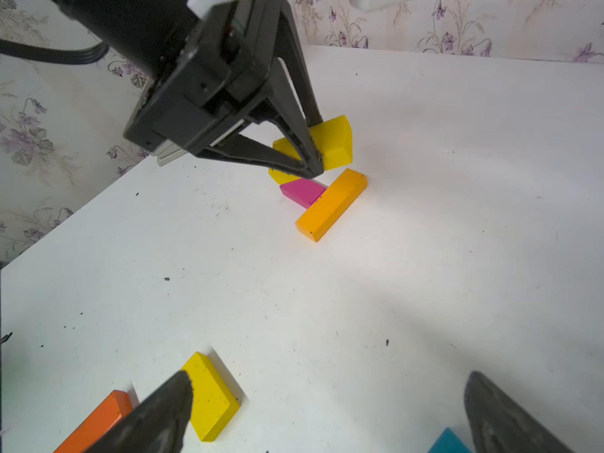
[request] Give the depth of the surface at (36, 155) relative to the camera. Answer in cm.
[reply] approximately 51.3 centimetres
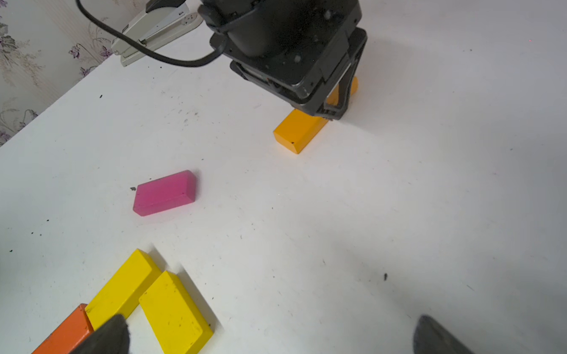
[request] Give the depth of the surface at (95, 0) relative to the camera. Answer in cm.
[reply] approximately 49.6 centimetres
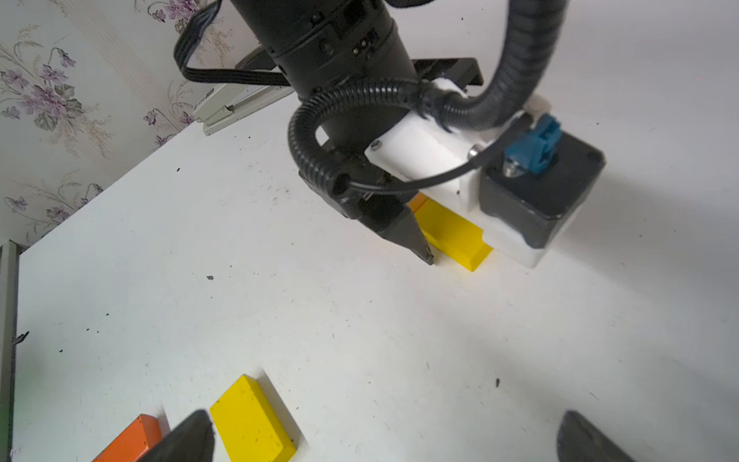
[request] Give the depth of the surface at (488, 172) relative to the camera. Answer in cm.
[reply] approximately 12.8 centimetres
